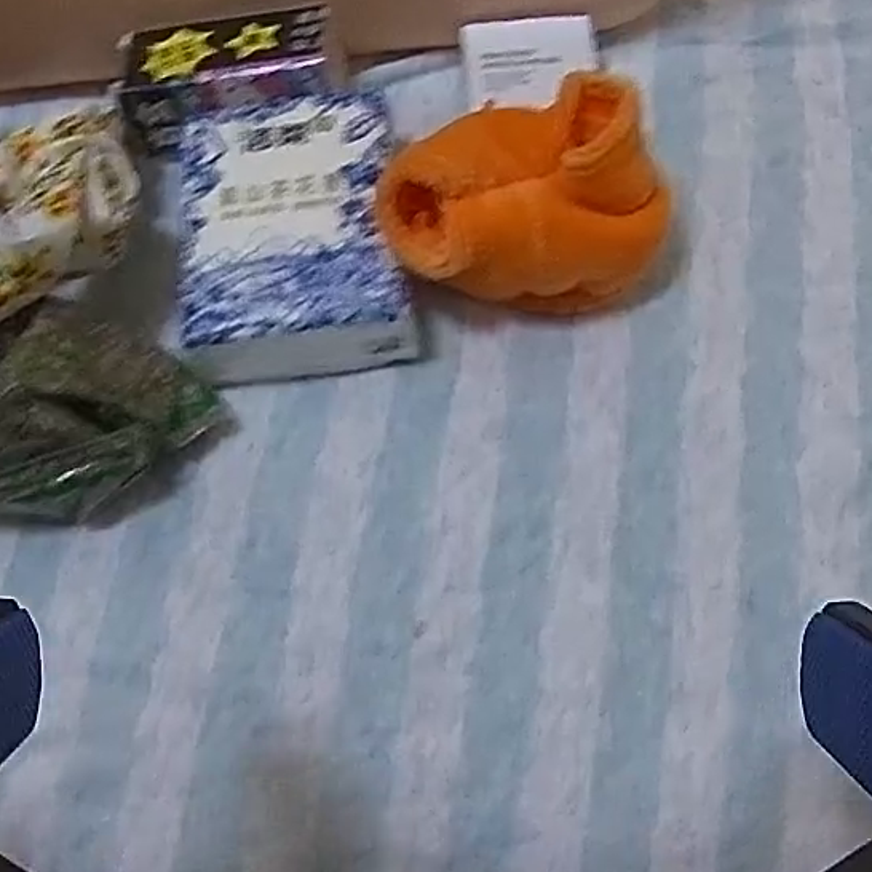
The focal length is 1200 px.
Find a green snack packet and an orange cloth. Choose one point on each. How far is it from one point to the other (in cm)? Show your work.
Green snack packet: at (55, 420), depth: about 21.9 cm
Orange cloth: at (526, 213), depth: about 23.2 cm
Offset across the image: about 9.9 cm
Depth offset = 23.2 - 21.9 = 1.3 cm
Distance = sqrt(offset across the image^2 + depth offset^2) = sqrt(9.9^2 + 1.3^2) = 10.0 cm
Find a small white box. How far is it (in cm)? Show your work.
Location: (526, 56)
Edge pixels: (462, 69), (597, 55)
Size in the image = sqrt((597 - 462)^2 + (69 - 55)^2) = 136 px
Physical size: about 3.2 cm
Distance from the camera = focal length * physical size / size in the image = 1200 * 3.2 / 136 = 28.2 cm
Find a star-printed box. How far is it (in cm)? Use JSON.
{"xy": [219, 48], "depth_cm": 26.5}
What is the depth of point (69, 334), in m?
0.227
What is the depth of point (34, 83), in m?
0.298
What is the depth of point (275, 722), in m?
0.209
